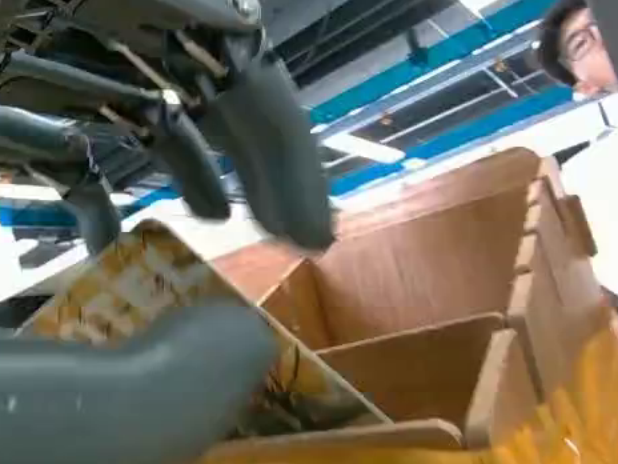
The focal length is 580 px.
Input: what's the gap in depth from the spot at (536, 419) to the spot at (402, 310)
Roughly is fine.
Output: Roughly 13 centimetres
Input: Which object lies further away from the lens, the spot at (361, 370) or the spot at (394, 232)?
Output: The spot at (394, 232)
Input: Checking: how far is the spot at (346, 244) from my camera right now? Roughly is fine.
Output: Roughly 25 centimetres
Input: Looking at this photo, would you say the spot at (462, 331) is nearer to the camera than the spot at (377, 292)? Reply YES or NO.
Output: YES
